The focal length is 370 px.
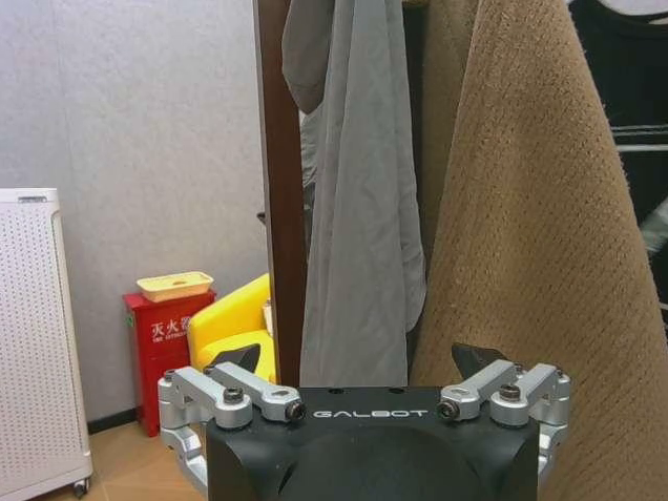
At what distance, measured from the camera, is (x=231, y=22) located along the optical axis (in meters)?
1.38

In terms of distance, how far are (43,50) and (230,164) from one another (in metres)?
0.64

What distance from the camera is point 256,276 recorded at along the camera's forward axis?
5.095 ft

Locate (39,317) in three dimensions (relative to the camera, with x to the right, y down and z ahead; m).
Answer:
(-0.740, 0.169, 0.891)

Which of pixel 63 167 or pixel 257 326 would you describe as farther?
pixel 257 326

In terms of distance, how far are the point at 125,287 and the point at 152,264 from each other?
0.12 m

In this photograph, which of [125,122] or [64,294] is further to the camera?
[125,122]

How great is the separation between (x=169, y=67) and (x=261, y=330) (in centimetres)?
98.8

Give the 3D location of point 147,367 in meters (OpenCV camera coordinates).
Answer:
(-0.611, 0.383, 1.179)

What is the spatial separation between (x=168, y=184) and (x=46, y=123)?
38.2 cm

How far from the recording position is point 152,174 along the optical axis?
49.62 inches

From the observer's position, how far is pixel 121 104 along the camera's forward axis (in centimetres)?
118.1

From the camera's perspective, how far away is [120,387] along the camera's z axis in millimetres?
1263

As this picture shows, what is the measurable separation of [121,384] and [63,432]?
1.043 ft

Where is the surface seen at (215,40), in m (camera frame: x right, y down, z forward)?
(-0.439, -0.781, 1.345)

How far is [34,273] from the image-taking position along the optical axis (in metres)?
0.88

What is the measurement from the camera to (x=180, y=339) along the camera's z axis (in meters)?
1.23

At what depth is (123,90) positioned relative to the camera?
1179mm

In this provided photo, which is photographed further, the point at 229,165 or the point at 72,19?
the point at 229,165

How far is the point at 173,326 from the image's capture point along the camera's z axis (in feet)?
3.99

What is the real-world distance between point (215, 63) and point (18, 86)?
615 millimetres
